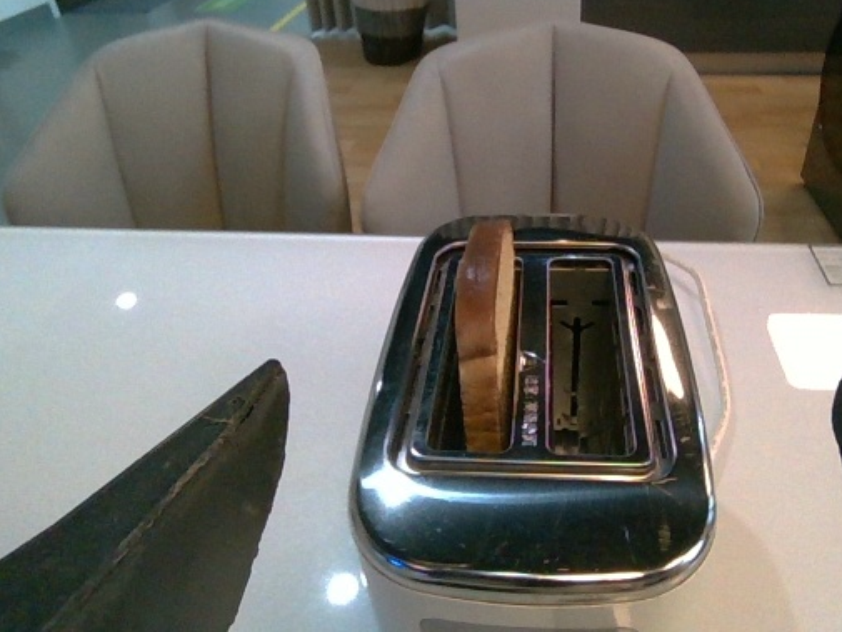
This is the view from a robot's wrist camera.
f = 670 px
The forward distance from the fingertips along the gripper's axis to the bread at (487,329) is 16 centimetres.
The distance separating the toaster at (539,499) from the fingertips is 18 centimetres.
